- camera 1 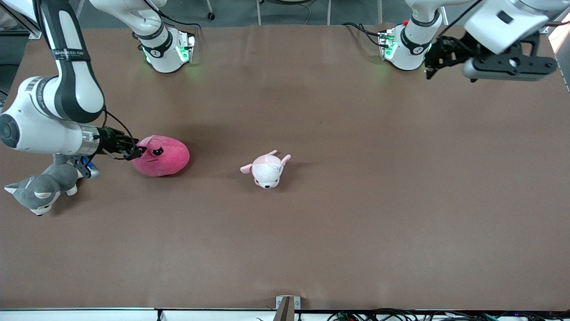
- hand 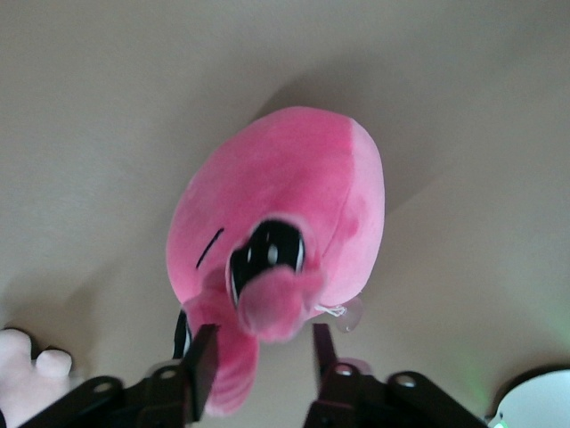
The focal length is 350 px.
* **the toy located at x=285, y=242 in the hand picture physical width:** 159 mm
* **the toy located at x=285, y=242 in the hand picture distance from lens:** 154 mm
